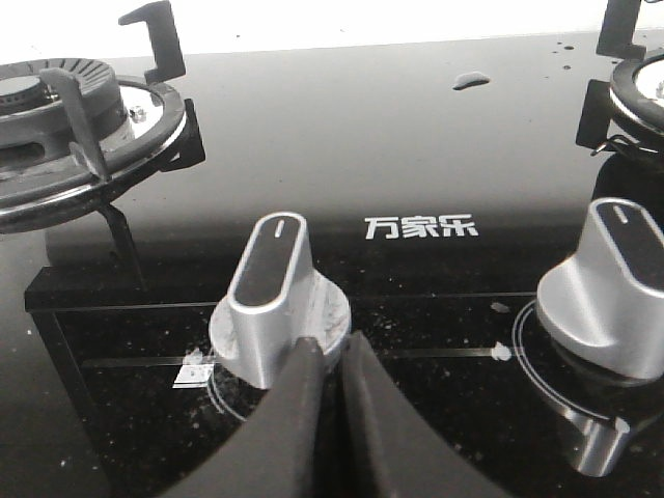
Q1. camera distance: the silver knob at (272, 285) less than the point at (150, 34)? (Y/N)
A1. Y

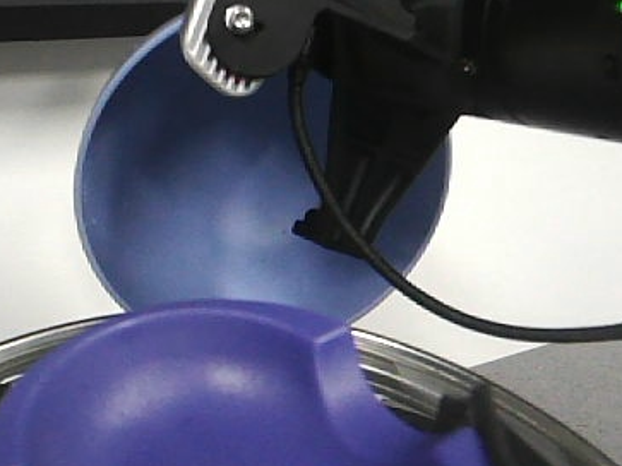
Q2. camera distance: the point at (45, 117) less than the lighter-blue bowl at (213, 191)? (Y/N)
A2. N

